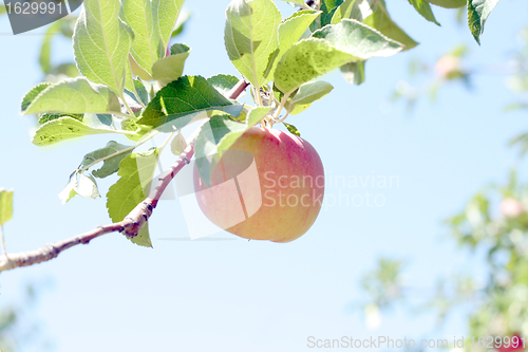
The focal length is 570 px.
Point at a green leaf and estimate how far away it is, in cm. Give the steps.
Pixel: (331, 53)
Edges: (275, 73), (398, 42)
Size in pixels = √((398 − 275)² + (73 − 42)²) = 127 px
Actual size ≈ 6.0 cm
Distance from the camera = focal length × actual size / size in pixels = 570 × 6.0 / 127 = 26.9 cm
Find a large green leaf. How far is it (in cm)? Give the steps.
Pixel: (185, 104)
Edges: (137, 122), (241, 105)
Size in pixels = √((241 − 137)² + (122 − 105)²) = 105 px
Actual size ≈ 5.5 cm
Distance from the camera = focal length × actual size / size in pixels = 570 × 5.5 / 105 = 29.9 cm
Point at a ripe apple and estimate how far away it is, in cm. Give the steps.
Pixel: (264, 186)
Edges: (199, 203), (323, 171)
Size in pixels = √((323 − 199)² + (203 − 171)²) = 128 px
Actual size ≈ 8.3 cm
Distance from the camera = focal length × actual size / size in pixels = 570 × 8.3 / 128 = 37.0 cm
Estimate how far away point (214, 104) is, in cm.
30.4
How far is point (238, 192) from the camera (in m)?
0.36
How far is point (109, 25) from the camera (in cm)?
29.6
